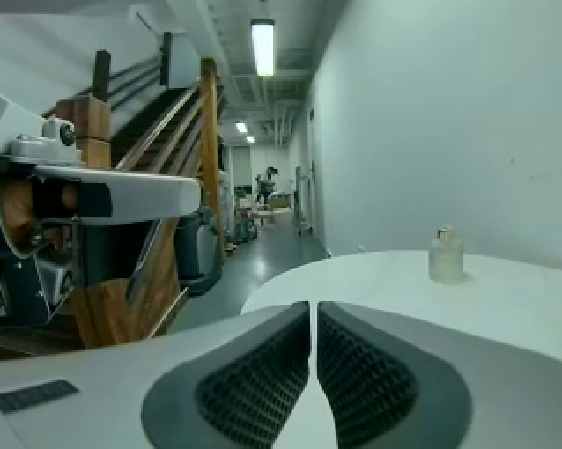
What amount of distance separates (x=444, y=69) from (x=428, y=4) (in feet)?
0.874

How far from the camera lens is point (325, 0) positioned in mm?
1923

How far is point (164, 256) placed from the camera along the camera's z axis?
2038 millimetres

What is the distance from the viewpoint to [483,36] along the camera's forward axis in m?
0.460

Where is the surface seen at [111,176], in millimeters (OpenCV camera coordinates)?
(-100, -24, 143)

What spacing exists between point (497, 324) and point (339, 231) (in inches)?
85.02

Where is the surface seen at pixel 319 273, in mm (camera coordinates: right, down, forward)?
(93, 122, 650)

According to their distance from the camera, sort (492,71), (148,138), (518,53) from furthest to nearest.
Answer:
(148,138) → (492,71) → (518,53)

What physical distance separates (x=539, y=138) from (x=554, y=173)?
0.083 m

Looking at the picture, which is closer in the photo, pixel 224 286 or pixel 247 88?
pixel 224 286

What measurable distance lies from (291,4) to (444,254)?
267.5cm

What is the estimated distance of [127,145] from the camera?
3530 mm

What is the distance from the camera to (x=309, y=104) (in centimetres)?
340.9

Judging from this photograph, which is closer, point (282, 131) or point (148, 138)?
point (148, 138)

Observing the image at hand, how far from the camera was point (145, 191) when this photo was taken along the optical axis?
152 mm

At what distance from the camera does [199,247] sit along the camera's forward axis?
2440 millimetres

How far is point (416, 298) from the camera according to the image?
0.458 metres
